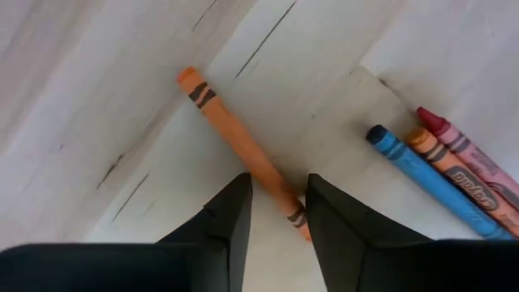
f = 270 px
(1) After img = np.fliplr(img), which side of the orange crayon near (x=225, y=122) is the blue crayon near (x=386, y=143) on, left or right?
Solution: left
(2) If every pixel's x were replaced by width minus x, which side would the blue crayon near (x=386, y=143) land on, left or right?
Solution: left
(3) If I exchange the positions of the red crayon near (x=471, y=155) and the orange crayon near (x=225, y=122), which way does the red crayon near (x=471, y=155) travel in this photo, left or right?
Solution: left
(4) To move the red crayon near (x=471, y=155) off the picture by the shortest route, should it be slid left or right?
Solution: right
